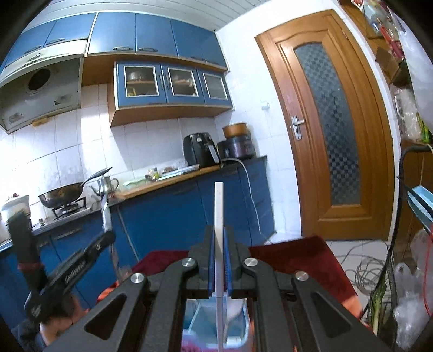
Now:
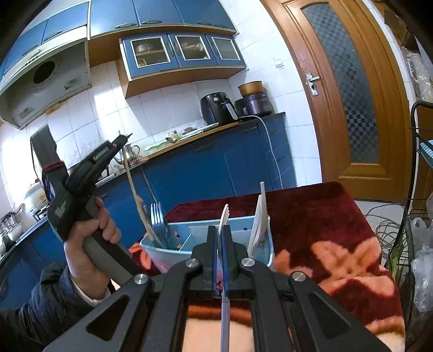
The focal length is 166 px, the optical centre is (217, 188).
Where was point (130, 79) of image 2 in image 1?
[117, 108]
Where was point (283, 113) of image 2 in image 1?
[265, 156]
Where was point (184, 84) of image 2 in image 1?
[169, 120]
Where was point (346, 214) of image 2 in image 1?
[327, 273]
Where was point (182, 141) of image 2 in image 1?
[161, 182]
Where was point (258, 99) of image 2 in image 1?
[242, 141]
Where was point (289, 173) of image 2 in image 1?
[268, 218]
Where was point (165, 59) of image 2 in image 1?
[154, 91]
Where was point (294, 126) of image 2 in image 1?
[275, 170]
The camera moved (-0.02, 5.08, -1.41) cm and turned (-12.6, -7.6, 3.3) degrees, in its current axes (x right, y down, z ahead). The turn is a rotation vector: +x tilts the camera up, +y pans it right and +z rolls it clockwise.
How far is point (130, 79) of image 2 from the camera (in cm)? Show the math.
In image 1: (117, 108)
Lens distortion: too large to triangulate
Estimated depth ≈ 76.9 cm
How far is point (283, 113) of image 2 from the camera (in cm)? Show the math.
In image 1: (265, 156)
Lens distortion: too large to triangulate
Estimated depth ≈ 127.2 cm
